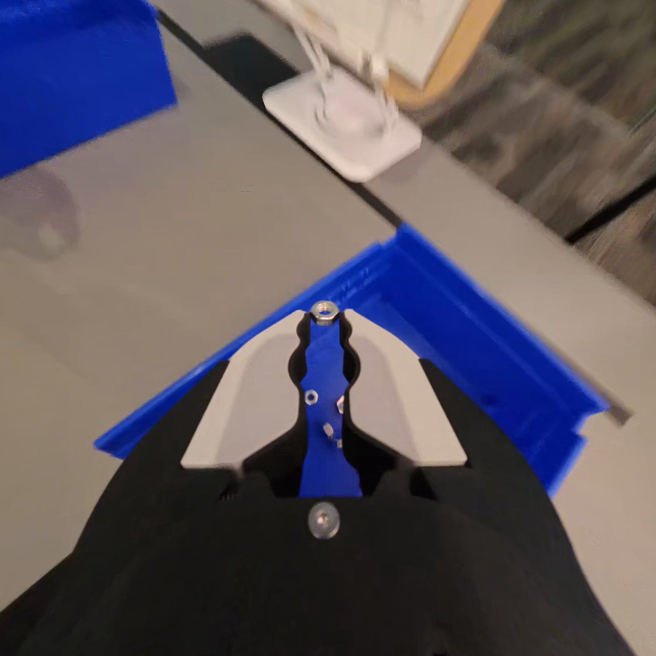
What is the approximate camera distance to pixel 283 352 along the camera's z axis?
0.099 meters

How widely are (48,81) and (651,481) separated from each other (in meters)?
0.776

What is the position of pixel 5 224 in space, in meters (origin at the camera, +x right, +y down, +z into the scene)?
(-0.373, -0.119, 0.318)

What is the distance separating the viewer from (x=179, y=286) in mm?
314

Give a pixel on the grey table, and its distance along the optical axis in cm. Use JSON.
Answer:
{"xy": [177, 248], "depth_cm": 33.1}

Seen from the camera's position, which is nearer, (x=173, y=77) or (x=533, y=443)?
(x=533, y=443)

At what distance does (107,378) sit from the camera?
27.3cm

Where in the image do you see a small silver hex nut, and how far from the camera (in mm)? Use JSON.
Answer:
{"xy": [323, 314], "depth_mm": 144}

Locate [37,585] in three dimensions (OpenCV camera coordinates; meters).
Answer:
(-0.221, 0.195, 0.209)

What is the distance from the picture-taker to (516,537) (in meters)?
0.051

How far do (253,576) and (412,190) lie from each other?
1.493ft

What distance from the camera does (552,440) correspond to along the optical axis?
208 millimetres

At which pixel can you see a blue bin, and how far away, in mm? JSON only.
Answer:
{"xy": [461, 319], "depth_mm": 258}

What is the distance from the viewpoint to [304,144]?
415 millimetres

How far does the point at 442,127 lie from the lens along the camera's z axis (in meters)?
1.604

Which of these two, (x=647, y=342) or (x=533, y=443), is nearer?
(x=533, y=443)

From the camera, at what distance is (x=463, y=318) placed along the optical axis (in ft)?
0.842

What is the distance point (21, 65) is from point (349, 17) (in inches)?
13.11

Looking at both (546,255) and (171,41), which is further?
(171,41)

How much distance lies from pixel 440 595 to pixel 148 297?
1.146 feet
